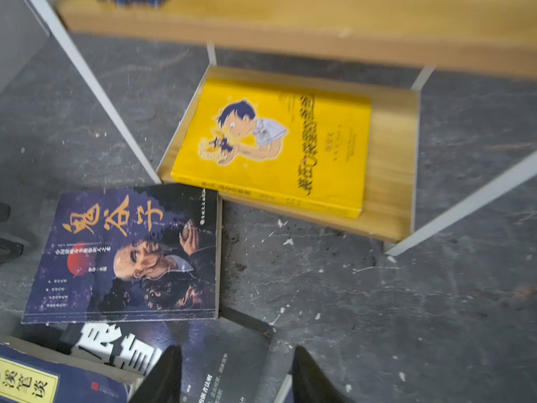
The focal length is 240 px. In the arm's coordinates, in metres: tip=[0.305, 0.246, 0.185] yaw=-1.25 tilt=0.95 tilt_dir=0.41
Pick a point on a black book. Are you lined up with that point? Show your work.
Black book: at (227, 361)
Where the gripper would land if it went straight down: (257, 354)
Error right in the picture ≈ -0.029 m
Error up in the picture ≈ -0.006 m
Picture right, in the arm's axes = (cos(yaw), sin(yaw)) = (cos(-1.25), sin(-1.25)) = (0.315, -0.949)
Picture up, in the arm's axes = (-sin(yaw), cos(yaw)) = (0.949, 0.315)
Move = error right · picture right + error up · picture up = -0.029 · (0.315, -0.949) + (-0.006) · (0.949, 0.315) = (-0.015, 0.026) m
Goal = tip + move = (0.305, 0.246) + (-0.015, 0.026) = (0.290, 0.272) m
Length of the move = √((-0.015)² + 0.026²) = 0.030 m
Lined up (within 0.02 m)? 0.030 ≥ 0.02, so no
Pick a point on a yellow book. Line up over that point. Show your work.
Yellow book: at (279, 147)
Where the gripper would land if it went straight down: (257, 354)
Error right in the picture ≈ 0.031 m
Error up in the picture ≈ 0.197 m
Picture right, in the arm's axes = (cos(yaw), sin(yaw)) = (cos(-1.25), sin(-1.25)) = (0.315, -0.949)
Picture up, in the arm's axes = (-sin(yaw), cos(yaw)) = (0.949, 0.315)
Move = error right · picture right + error up · picture up = 0.031 · (0.315, -0.949) + 0.197 · (0.949, 0.315) = (0.197, 0.033) m
Goal = tip + move = (0.305, 0.246) + (0.197, 0.033) = (0.502, 0.279) m
Length of the move = √(0.197² + 0.033²) = 0.200 m
Lined up already (within 0.02 m)? 0.200 ≥ 0.02, so no
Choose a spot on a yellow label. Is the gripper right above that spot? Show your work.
Yellow label: at (17, 387)
Where the gripper would land if it went straight down: (257, 354)
Error right in the picture ≈ -0.230 m
Error up in the picture ≈ -0.029 m
Picture right, in the arm's axes = (cos(yaw), sin(yaw)) = (cos(-1.25), sin(-1.25)) = (0.315, -0.949)
Picture up, in the arm's axes = (-sin(yaw), cos(yaw)) = (0.949, 0.315)
Move = error right · picture right + error up · picture up = -0.230 · (0.315, -0.949) + (-0.029) · (0.949, 0.315) = (-0.100, 0.209) m
Goal = tip + move = (0.305, 0.246) + (-0.100, 0.209) = (0.205, 0.455) m
Length of the move = √((-0.100)² + 0.209²) = 0.232 m
Lined up (within 0.02 m)? 0.232 ≥ 0.02, so no
